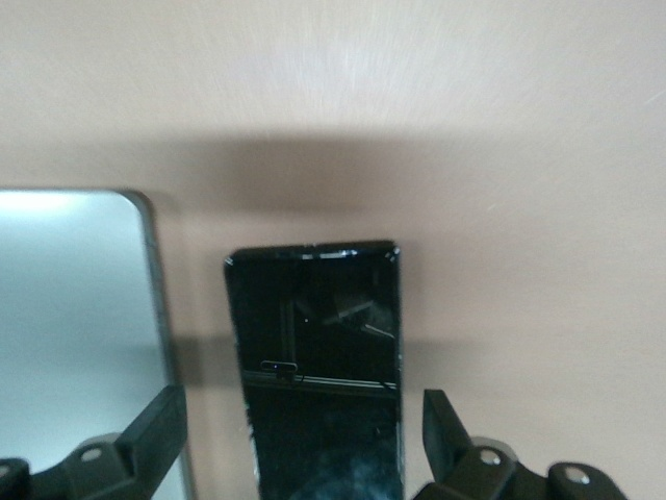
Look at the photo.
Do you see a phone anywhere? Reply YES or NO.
YES

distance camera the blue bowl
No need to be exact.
blue bowl not visible

